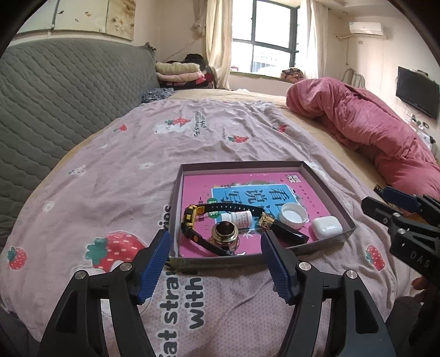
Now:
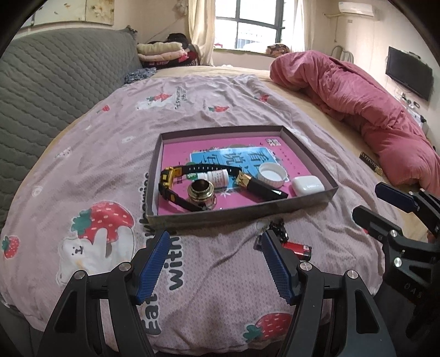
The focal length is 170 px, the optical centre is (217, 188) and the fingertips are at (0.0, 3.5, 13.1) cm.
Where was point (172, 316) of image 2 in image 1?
[191, 353]
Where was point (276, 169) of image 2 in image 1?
[297, 210]
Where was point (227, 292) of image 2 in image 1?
[246, 331]
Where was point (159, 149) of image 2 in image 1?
[179, 182]
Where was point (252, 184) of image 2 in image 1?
[274, 226]
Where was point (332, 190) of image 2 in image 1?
[350, 231]
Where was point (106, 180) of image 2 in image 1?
[124, 208]
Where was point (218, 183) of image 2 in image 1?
[241, 225]
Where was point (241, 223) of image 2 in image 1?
[262, 265]
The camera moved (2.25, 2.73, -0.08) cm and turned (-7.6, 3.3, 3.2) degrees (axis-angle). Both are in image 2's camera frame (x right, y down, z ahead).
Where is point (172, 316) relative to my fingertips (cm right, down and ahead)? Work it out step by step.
Same point in image 1: (191, 353)
Lens distortion: too large to triangulate
Depth ≈ 14.0 cm
Right of the camera ≈ -4.9 cm
Down from the camera ≈ 13.8 cm
Offset = (right, down, depth) - fingertips = (-4.9, 13.8, 14.0) - (0.0, 3.5, 13.1) = (-4.9, 10.3, 0.9) cm
Between the fingers? no
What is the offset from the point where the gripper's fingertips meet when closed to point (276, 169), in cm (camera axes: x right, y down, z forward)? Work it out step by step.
Same point in image 1: (297, 210)
Lens distortion: too large to triangulate
Depth ≈ 29.5 cm
Right of the camera ≈ 10.8 cm
Down from the camera ≈ -3.4 cm
Offset = (right, down, depth) - fingertips = (10.8, -3.4, 29.5) - (0.0, 3.5, 13.1) = (10.8, -6.9, 16.4) cm
Between the fingers? no
